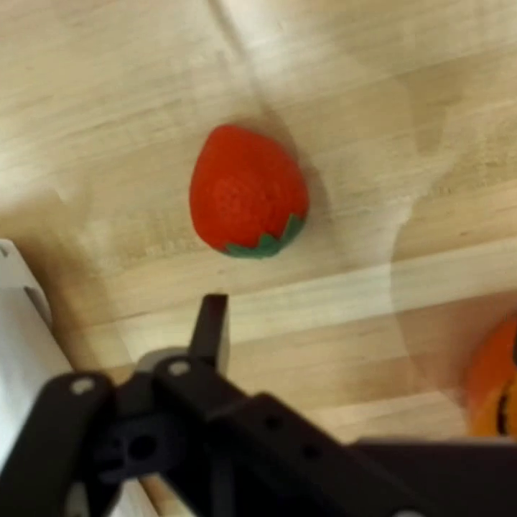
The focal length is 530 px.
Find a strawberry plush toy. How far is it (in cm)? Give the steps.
Location: (250, 196)
Edge pixels: (227, 254), (269, 139)
Span in pixels = sqrt((269 - 227)^2 + (254 - 139)^2) = 122 px
Actual span: about 4.3 cm
Depth = focal length * actual span / span in pixels = 530 * 4.3 / 122 = 18.7 cm
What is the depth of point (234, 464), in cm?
9.1
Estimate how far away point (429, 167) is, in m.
0.21
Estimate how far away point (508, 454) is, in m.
0.09
